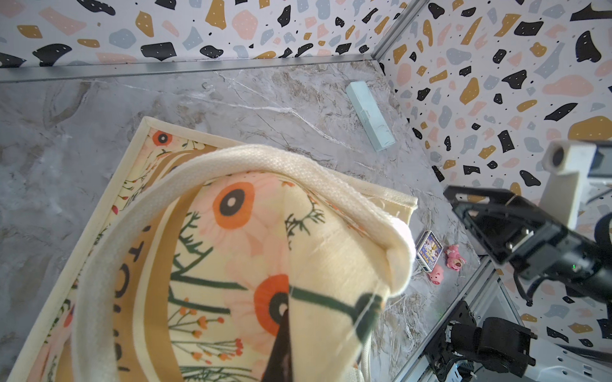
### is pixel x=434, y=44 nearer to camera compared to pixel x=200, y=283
No

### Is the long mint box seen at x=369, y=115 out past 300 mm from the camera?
Yes

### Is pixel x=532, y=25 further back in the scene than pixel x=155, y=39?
Yes

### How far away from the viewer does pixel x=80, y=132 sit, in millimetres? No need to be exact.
323 mm

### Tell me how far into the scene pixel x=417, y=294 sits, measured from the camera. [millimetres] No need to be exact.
527 mm

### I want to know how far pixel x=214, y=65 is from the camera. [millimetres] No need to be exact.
457 mm

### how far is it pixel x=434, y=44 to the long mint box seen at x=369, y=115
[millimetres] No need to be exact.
310 mm

